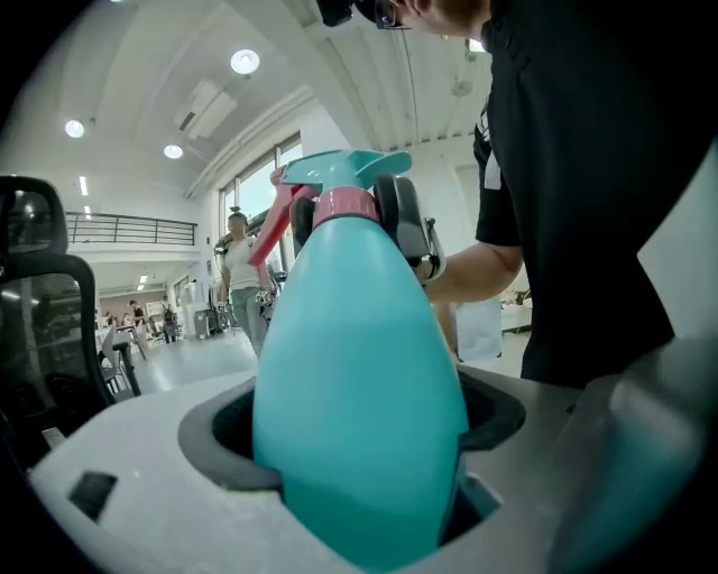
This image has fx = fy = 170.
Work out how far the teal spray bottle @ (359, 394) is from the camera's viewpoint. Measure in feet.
0.2

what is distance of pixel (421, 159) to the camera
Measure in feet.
6.6

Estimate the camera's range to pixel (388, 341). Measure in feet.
0.2

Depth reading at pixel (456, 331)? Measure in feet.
5.6

